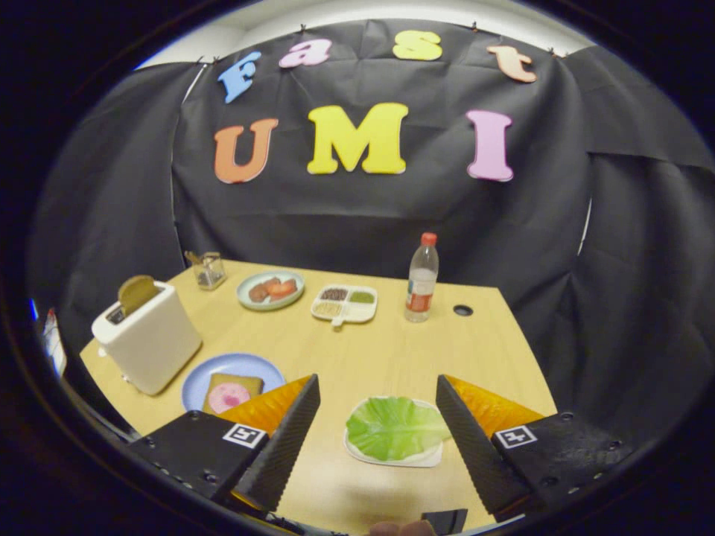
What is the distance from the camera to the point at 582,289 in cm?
58.3

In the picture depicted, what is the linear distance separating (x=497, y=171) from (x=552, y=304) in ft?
2.207

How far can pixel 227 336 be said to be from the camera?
1.557 feet

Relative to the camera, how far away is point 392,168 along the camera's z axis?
745 mm

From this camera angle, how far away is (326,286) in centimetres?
67.6

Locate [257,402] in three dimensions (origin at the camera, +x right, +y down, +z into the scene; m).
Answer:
(-0.055, 0.078, 0.097)

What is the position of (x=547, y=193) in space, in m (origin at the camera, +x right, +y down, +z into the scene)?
(0.685, -0.325, 0.632)

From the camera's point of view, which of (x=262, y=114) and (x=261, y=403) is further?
(x=262, y=114)

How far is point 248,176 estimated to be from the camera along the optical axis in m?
0.837

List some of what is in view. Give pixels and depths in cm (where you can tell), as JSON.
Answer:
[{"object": "wall", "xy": [382, 216], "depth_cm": 81.9}, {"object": "leafy greens", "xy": [394, 427], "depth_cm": 27.1}, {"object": "water bottle", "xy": [421, 279]}, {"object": "light wooden desk", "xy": [382, 356], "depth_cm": 43.8}, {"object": "white toaster", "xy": [148, 347]}, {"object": "blue plate", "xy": [232, 368], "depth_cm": 37.0}]

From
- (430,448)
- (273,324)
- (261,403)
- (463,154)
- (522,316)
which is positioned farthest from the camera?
(522,316)

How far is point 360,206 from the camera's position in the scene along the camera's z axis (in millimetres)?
821

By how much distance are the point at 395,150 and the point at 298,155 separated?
0.357 m

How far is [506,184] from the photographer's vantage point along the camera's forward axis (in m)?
0.669

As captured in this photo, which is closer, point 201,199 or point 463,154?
point 463,154

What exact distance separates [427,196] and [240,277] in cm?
71.8

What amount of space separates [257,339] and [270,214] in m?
0.598

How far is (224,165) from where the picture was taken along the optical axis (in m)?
0.823
